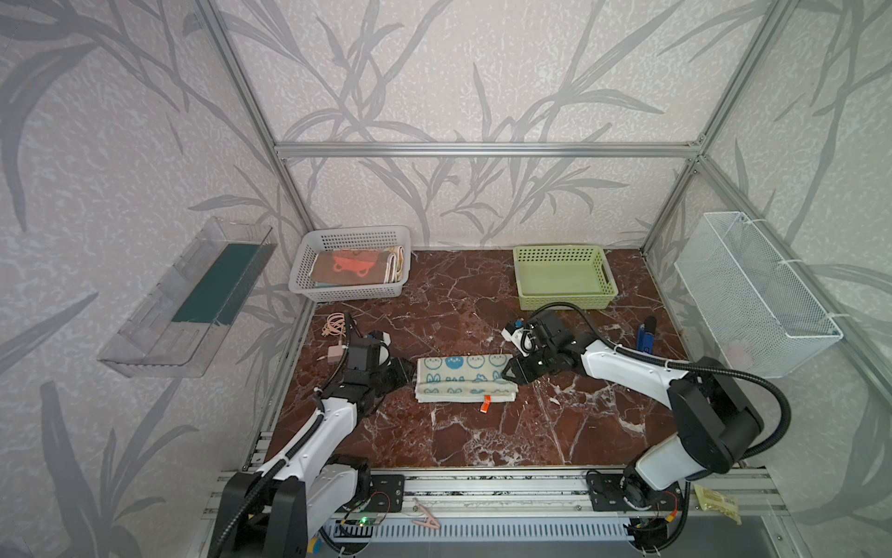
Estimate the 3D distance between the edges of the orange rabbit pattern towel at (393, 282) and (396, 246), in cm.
12.3
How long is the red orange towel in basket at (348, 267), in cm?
24.6
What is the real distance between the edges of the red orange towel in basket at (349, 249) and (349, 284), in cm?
12.7
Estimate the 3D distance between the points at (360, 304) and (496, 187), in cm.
57.5
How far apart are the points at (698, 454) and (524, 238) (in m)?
0.89
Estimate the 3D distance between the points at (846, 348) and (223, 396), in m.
1.26
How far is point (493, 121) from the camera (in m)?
0.93
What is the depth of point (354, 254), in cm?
113.1
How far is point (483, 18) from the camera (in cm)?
76.0
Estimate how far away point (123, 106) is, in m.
0.57
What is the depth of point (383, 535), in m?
0.71
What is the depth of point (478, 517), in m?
0.73
